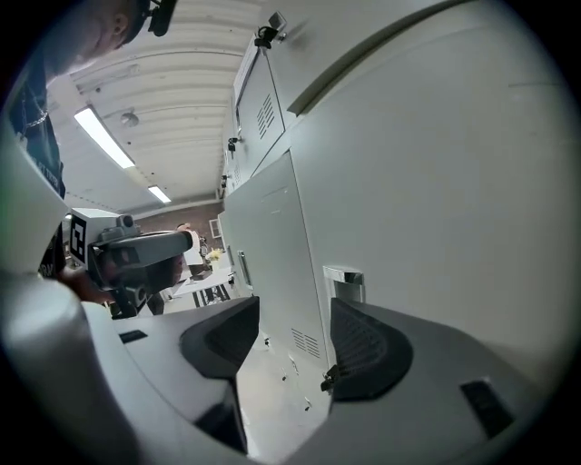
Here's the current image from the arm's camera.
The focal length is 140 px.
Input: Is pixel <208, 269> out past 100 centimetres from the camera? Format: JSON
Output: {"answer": true}
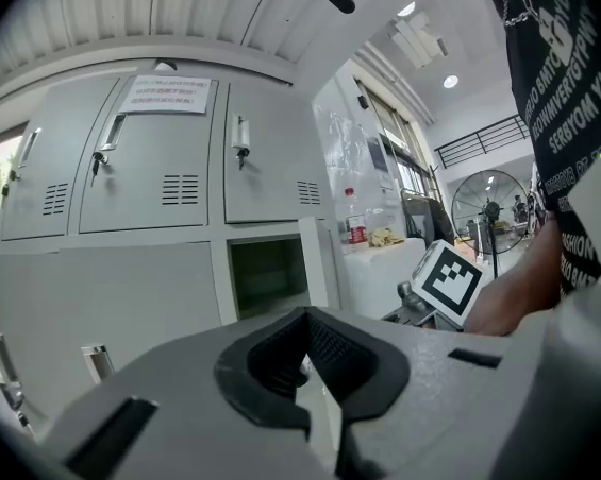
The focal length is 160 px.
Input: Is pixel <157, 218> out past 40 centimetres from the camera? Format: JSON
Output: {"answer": false}
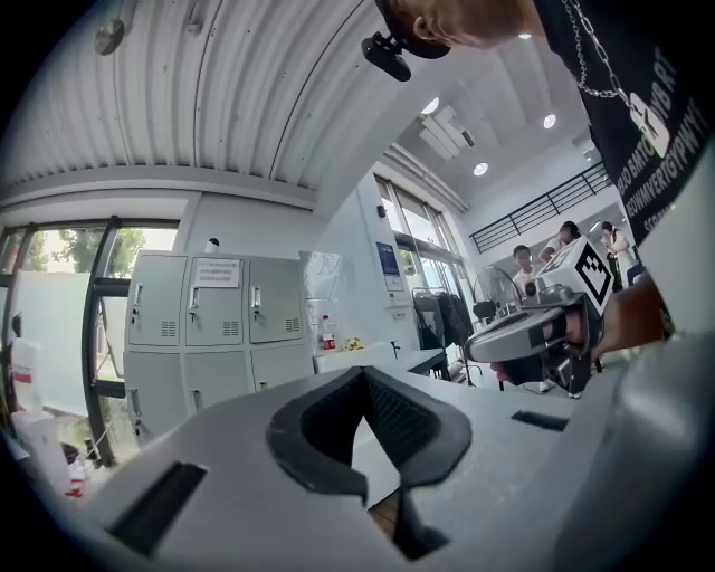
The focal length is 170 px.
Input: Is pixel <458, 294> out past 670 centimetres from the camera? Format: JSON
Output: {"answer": false}
